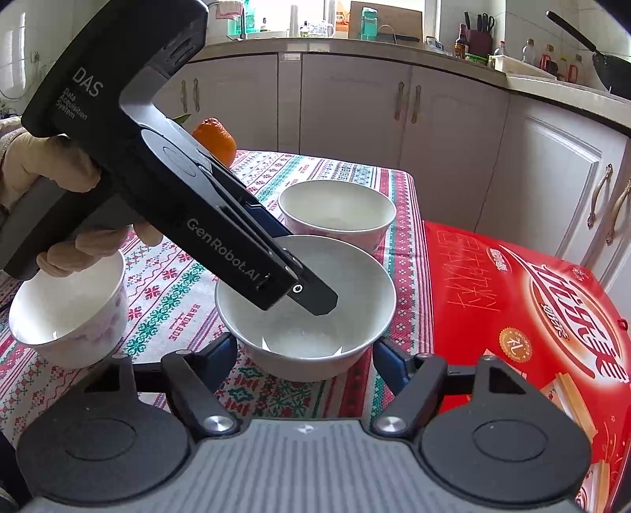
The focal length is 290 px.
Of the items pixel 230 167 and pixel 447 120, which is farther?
pixel 447 120

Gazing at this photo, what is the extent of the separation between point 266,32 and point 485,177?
1.26m

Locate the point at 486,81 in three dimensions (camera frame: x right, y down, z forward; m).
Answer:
(0.600, -0.635, 0.687)

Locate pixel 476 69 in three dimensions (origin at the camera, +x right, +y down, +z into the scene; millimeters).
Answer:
(562, -665, 674)

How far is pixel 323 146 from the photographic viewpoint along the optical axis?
3.347 feet

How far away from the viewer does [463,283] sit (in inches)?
10.90

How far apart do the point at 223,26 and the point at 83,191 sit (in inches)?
65.32

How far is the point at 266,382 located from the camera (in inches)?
6.98

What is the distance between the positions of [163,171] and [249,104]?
1.07 m

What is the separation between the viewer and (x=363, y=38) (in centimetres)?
93.9

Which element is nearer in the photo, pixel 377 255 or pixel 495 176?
pixel 377 255

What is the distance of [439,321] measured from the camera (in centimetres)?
23.6

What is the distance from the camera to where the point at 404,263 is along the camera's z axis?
282 mm

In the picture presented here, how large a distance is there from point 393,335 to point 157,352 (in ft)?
0.58

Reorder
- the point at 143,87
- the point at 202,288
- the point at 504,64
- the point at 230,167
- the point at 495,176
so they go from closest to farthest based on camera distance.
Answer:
the point at 143,87 < the point at 202,288 < the point at 230,167 < the point at 504,64 < the point at 495,176

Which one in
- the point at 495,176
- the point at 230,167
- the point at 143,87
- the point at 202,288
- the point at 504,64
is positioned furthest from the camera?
the point at 495,176

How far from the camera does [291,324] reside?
0.622ft

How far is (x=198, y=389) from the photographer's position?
0.07m

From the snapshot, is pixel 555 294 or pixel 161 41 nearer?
pixel 161 41

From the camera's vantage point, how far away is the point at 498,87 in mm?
703

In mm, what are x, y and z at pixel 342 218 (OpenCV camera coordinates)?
(38, -56, 307)

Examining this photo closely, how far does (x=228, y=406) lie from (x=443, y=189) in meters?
1.09

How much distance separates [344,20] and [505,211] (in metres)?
1.12
